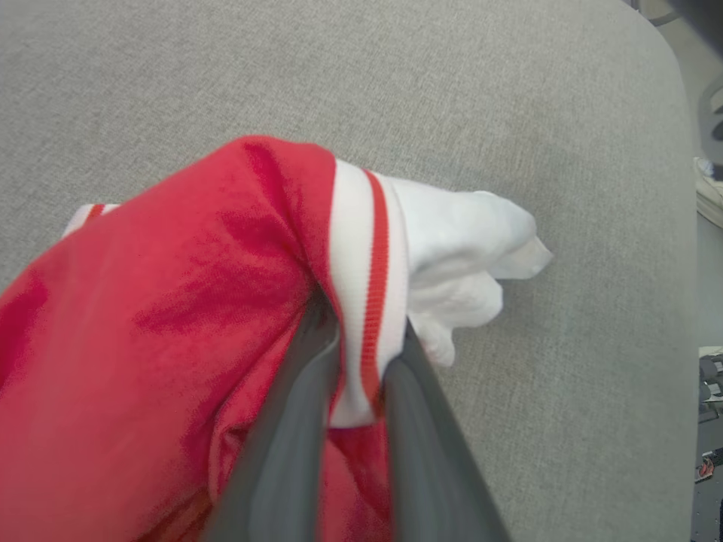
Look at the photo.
Judging by eye, the point at x=21, y=92 is 6 in from the camera.
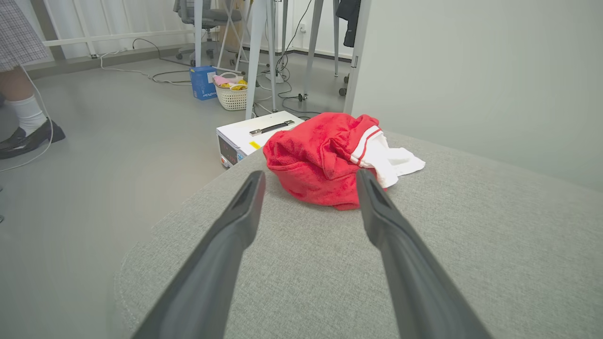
Judging by eye, the point at x=497, y=287 is 8 in from the camera.
